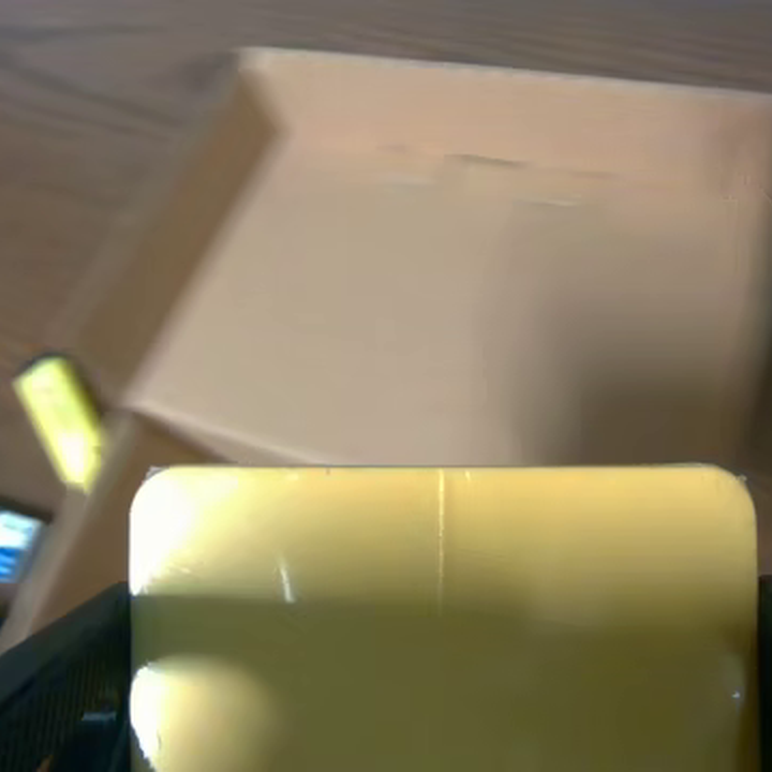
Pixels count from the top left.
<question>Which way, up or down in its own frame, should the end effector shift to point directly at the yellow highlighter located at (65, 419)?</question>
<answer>down</answer>
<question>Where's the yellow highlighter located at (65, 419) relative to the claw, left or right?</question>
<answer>left</answer>
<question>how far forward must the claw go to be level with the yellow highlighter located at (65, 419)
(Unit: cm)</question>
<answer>about 24.5 cm</answer>
